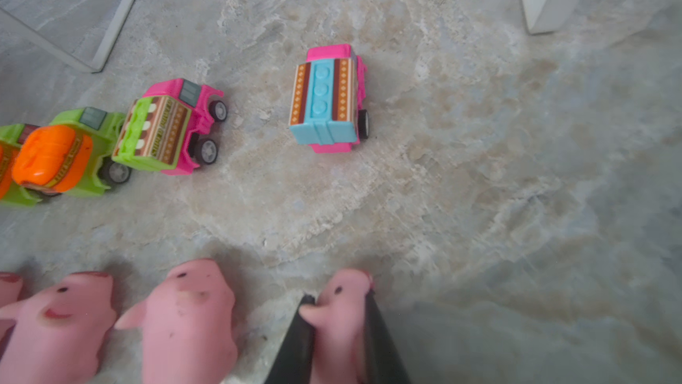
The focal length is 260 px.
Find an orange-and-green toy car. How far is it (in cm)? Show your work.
Position in the image: (63, 161)
Edges: (71, 110), (71, 194)
Size in the image = 194 - 110 = 84 px
Real size: about 4.2 cm
Distance = focal length * real size / size in the image = 260 * 4.2 / 84 = 13.0 cm
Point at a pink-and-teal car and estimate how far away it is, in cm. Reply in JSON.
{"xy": [329, 122], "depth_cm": 9.7}
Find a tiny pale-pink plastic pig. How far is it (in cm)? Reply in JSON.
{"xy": [189, 352], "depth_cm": 9.1}
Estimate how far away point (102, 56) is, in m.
0.197
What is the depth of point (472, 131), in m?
0.118
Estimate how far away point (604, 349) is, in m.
0.084
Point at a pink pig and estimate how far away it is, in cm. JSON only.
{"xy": [337, 315], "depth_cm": 7.8}
